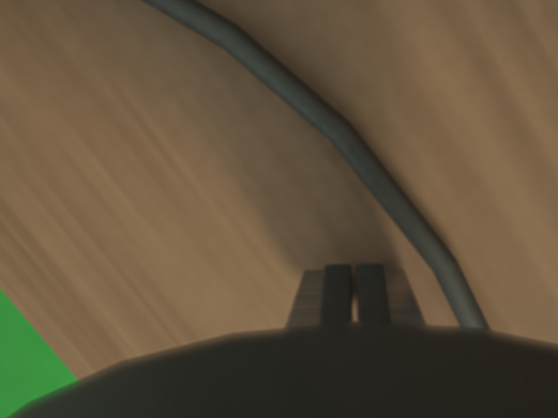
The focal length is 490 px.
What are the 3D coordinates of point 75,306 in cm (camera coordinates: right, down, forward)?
(-5.6, 2.7, 14.5)

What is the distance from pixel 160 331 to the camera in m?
0.137

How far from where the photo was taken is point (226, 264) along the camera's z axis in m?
0.121

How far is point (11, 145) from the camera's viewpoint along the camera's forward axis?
0.133 metres

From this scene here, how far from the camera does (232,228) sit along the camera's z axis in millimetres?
116

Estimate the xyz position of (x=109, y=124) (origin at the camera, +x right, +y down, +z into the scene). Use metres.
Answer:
(-0.039, -0.020, 0.119)

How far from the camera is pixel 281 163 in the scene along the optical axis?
0.106 m

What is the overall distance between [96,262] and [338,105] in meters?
0.079

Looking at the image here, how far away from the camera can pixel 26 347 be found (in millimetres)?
160

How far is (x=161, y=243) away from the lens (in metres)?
0.126

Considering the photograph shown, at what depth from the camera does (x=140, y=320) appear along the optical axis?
0.138 meters

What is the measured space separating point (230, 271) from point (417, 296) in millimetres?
45

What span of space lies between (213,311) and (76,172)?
0.048 meters

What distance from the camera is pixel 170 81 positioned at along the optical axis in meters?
0.109

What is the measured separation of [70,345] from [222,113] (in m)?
0.089

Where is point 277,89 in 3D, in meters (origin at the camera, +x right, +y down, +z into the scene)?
(0.000, -0.023, 0.095)
